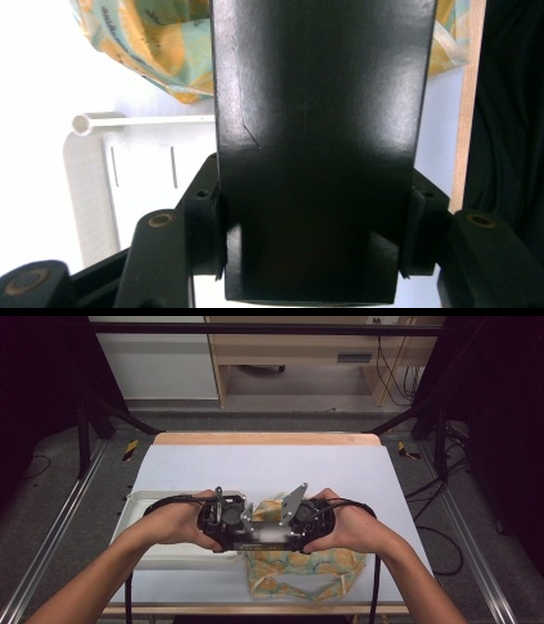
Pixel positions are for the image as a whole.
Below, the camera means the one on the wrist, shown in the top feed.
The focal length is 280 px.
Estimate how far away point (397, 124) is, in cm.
7.1
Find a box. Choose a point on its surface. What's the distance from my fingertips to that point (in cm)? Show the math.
Where the fingertips would meet: pixel (295, 172), depth ~ 11.4 cm
Box: pixel (321, 148), depth ~ 7.3 cm
Forward = object depth - fingertip depth = 7.3 - 11.4 = -4.1 cm
Right of the fingertips ~ 0.3 cm
Down from the fingertips ~ -0.9 cm
Total distance = sqrt(forward**2 + right**2 + down**2) = sqrt((-4.1)**2 + 0.3**2 + (-0.9)**2) = 4.2 cm
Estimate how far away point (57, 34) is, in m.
0.222
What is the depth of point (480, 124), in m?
0.279
